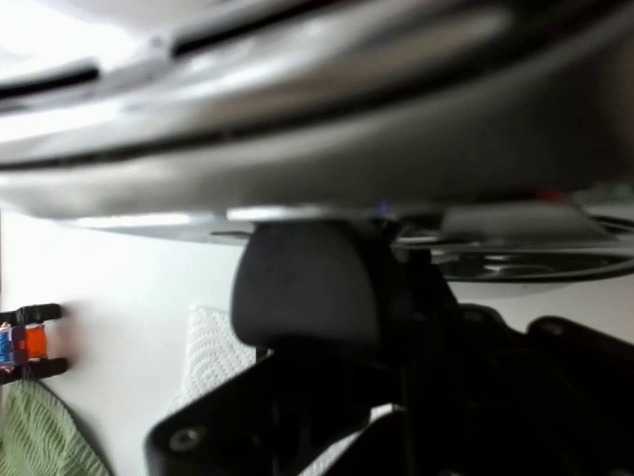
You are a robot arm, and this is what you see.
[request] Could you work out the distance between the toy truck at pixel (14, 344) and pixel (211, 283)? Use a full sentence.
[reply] The actual distance between the toy truck at pixel (14, 344) and pixel (211, 283) is close to 0.145 m.
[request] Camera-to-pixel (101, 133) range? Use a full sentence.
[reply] Along the camera's viewing axis, pixel (101, 133) is 0.057 m out.
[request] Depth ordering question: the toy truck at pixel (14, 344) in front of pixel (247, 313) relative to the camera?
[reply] No.
